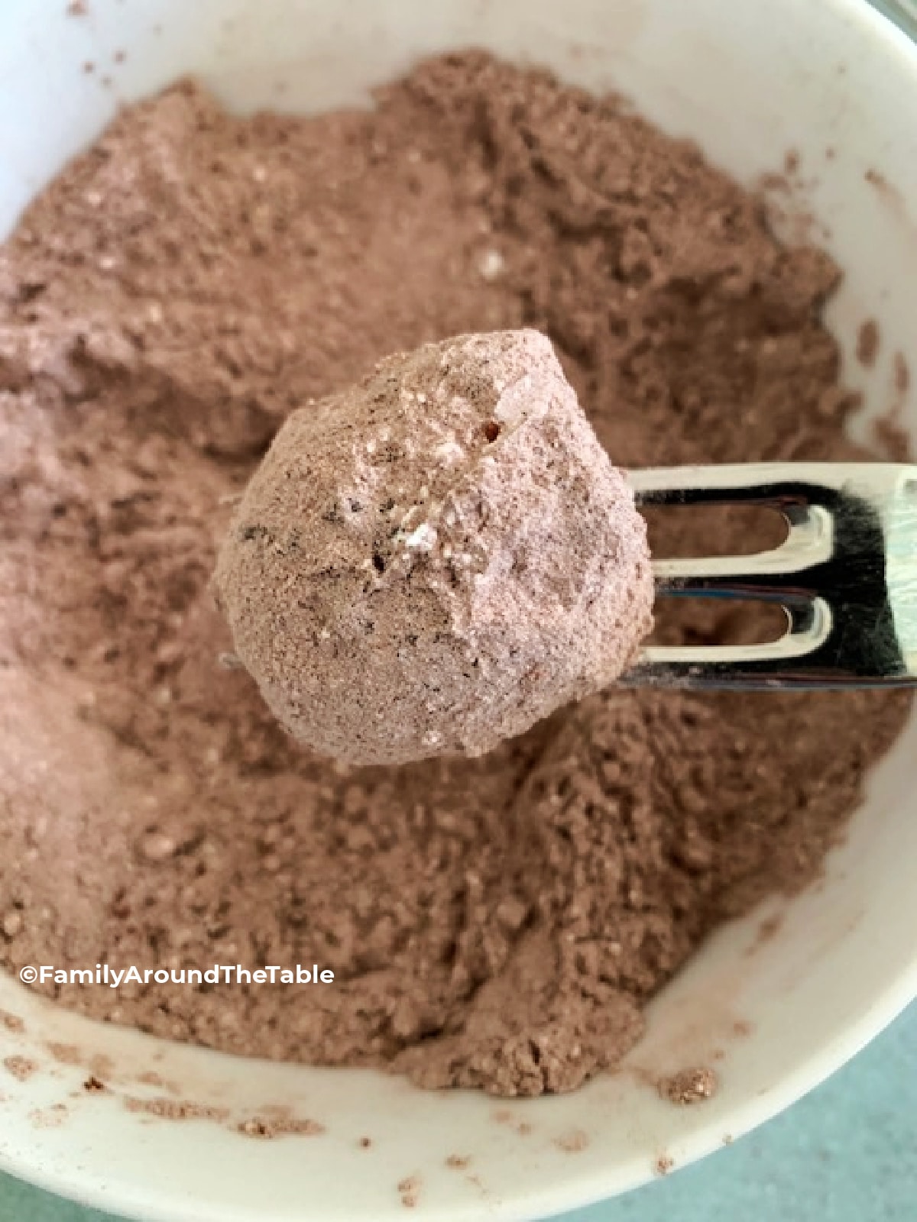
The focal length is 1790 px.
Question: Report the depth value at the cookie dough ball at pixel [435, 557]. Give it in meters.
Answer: 0.122

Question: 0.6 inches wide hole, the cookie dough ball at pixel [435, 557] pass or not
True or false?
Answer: false

